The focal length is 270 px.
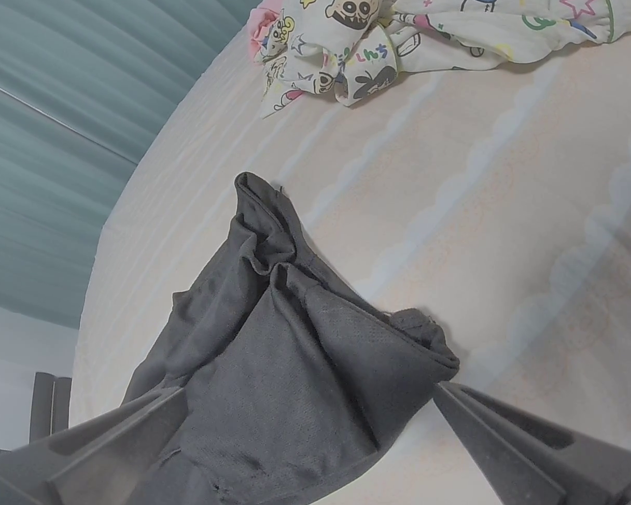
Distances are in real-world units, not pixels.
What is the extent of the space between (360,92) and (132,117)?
1549 millimetres

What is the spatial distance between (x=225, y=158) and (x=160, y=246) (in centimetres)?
18.3

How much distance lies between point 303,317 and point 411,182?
10.8cm

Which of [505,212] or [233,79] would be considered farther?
[233,79]

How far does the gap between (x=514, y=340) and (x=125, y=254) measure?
0.72m

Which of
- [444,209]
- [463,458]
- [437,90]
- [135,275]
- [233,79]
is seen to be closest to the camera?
[463,458]

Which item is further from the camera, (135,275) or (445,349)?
(135,275)

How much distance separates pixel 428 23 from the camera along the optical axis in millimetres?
159

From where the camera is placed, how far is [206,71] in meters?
0.92

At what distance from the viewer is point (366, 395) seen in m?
0.12

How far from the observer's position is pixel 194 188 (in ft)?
1.33

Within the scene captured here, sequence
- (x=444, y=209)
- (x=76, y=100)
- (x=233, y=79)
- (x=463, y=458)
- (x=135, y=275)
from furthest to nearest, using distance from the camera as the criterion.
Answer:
(x=76, y=100) > (x=233, y=79) > (x=135, y=275) > (x=444, y=209) > (x=463, y=458)

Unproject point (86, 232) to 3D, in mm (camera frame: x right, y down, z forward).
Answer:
(-1525, -140, 1435)

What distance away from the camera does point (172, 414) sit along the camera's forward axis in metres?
0.07

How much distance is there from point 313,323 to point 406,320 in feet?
0.17

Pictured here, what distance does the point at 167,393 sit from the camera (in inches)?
3.02

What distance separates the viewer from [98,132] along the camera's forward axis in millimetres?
1140

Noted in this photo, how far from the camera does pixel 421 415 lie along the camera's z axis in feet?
0.36

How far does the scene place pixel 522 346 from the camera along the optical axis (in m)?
0.10

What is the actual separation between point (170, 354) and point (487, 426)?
0.25 metres

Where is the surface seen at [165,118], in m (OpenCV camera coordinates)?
(-0.835, -0.755, 1.289)

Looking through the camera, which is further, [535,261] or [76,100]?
[76,100]

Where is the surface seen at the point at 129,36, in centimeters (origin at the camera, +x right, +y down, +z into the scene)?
(-90.3, -107.8, 92.6)
